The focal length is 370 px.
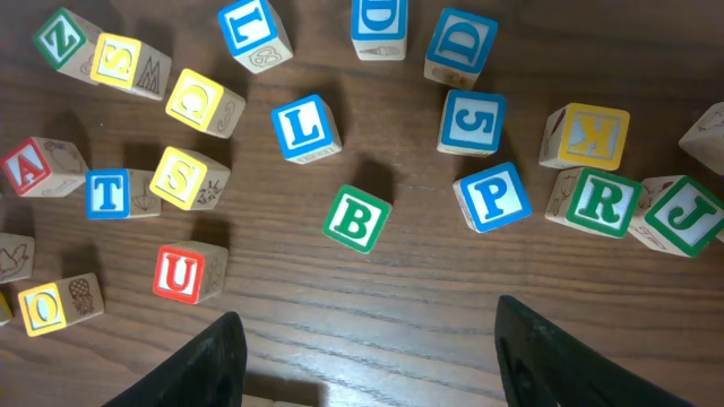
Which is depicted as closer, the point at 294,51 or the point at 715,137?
the point at 715,137

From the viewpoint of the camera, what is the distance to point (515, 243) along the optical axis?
22.0 cm

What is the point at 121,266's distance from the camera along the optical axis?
257 mm

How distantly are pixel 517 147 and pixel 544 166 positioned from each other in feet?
0.064

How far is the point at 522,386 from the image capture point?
0.082 meters

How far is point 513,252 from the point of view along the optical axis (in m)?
0.220

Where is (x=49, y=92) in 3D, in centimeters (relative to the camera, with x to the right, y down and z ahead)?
(-22.6, -8.0, 26.5)

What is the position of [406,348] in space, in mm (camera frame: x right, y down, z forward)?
(30, 92, 229)

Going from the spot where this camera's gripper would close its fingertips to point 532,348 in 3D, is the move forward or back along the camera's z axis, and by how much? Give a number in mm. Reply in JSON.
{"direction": "back", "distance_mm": 21}

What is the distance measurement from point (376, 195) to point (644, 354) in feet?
0.593

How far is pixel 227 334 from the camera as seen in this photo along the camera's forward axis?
0.085m

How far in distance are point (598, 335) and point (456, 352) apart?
0.083 metres

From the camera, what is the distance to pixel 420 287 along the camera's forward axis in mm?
228

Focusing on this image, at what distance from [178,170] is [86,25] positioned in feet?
0.385

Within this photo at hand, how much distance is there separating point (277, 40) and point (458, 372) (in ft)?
0.744

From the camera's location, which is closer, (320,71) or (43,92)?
(320,71)

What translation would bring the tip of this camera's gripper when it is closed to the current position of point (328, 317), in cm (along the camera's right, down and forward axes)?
(-1.9, 4.0, 14.1)

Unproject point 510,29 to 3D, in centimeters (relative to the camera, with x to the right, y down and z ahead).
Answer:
(9.2, -10.3, 22.0)

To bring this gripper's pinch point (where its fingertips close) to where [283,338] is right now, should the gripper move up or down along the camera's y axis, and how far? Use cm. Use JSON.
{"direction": "down", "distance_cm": 5.5}

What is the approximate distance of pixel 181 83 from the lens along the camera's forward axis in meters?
0.218

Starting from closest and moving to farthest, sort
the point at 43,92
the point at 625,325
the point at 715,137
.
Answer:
1. the point at 715,137
2. the point at 625,325
3. the point at 43,92

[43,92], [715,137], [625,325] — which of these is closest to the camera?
[715,137]

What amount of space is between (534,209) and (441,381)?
12.0 centimetres

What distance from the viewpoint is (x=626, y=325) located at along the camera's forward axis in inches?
8.31

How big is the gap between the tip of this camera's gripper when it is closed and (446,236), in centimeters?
14.2

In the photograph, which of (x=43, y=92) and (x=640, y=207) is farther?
(x=43, y=92)

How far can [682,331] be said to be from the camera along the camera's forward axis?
0.207 m
